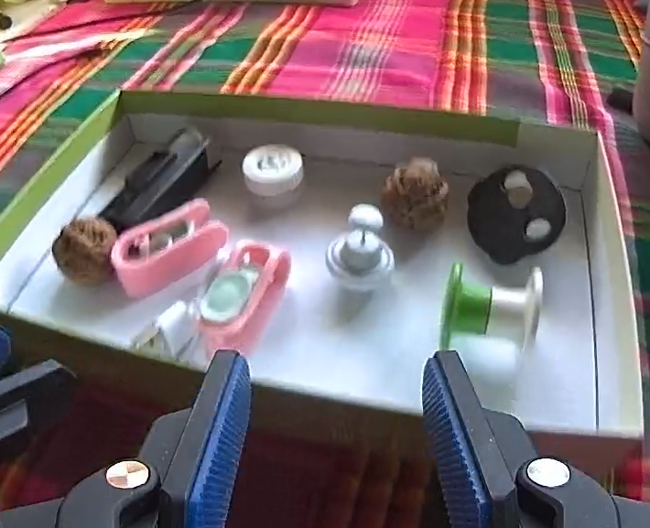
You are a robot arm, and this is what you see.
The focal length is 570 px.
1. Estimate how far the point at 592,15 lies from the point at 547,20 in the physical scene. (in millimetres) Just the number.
53
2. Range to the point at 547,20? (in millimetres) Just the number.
388
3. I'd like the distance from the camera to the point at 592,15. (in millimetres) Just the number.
400
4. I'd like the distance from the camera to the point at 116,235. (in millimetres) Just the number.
224
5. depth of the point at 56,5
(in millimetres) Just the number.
495
